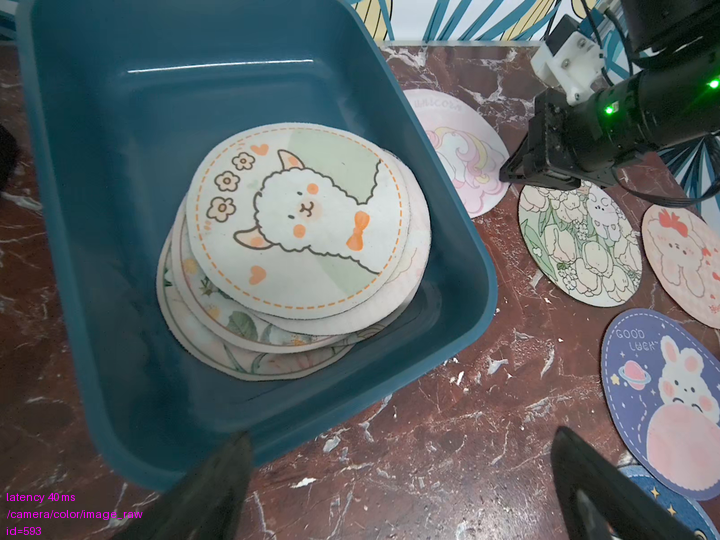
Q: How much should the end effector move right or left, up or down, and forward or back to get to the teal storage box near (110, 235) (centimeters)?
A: left 19.6 centimetres, then up 1.5 centimetres, then forward 12.9 centimetres
